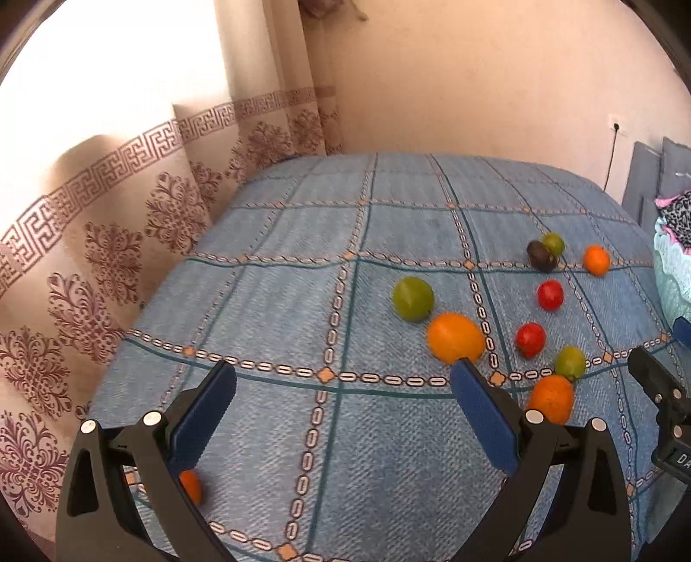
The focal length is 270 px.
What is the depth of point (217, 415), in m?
0.083
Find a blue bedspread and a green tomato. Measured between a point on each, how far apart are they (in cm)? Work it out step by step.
Blue bedspread: pixel (344, 449), depth: about 14.1 cm
Green tomato: pixel (413, 295), depth: about 19.7 cm
Difference across the image: about 10.8 cm
Depth difference = 19.7 - 14.1 = 5.6 cm
Total distance = sqrt(difference across the image^2 + depth difference^2) = sqrt(10.8^2 + 5.6^2) = 12.2 cm
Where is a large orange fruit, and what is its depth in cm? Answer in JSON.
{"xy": [454, 338], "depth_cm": 16.4}
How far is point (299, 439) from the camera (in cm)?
14.8
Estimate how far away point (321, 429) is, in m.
0.152
